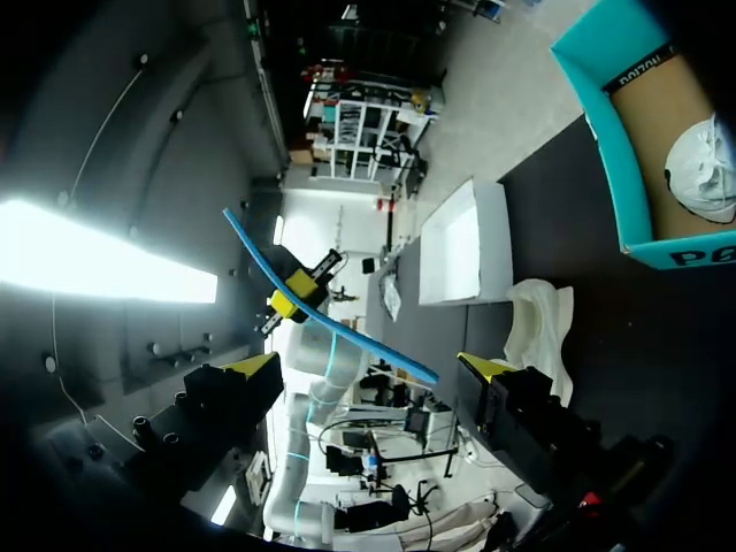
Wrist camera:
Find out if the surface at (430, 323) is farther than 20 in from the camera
yep
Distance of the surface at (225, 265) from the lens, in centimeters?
410.4
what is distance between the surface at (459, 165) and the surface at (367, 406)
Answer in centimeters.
264.1
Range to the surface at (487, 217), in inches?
19.7
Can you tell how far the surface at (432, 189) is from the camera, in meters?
3.134
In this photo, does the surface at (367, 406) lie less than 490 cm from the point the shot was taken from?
yep
